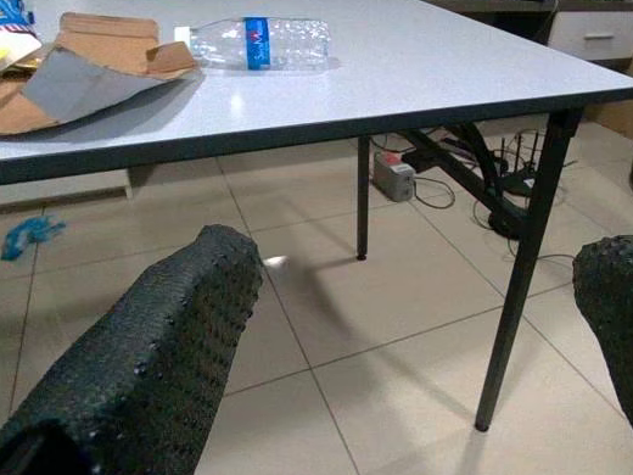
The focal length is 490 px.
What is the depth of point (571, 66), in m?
0.629
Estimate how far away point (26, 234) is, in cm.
135.8
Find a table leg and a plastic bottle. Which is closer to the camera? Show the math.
Table leg: at (521, 264), depth ≈ 73.8 cm
Plastic bottle: at (257, 44), depth ≈ 49.7 cm
Depths: 49.7 < 73.8
Closer to the camera: plastic bottle
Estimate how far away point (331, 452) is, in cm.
90.2
